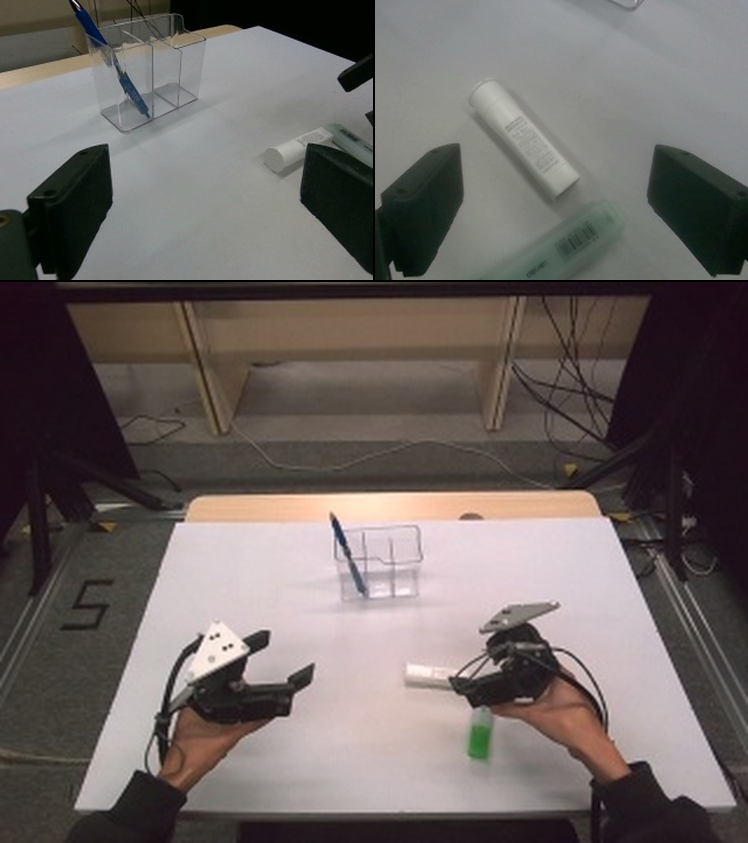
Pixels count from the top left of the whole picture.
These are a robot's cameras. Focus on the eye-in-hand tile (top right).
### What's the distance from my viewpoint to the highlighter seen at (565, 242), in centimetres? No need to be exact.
13 cm

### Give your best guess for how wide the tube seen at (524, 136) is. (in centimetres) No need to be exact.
2 cm

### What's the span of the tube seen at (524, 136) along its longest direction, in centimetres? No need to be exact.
9 cm

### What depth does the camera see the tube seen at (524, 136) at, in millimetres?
154 mm

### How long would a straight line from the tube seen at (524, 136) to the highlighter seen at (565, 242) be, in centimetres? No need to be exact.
6 cm

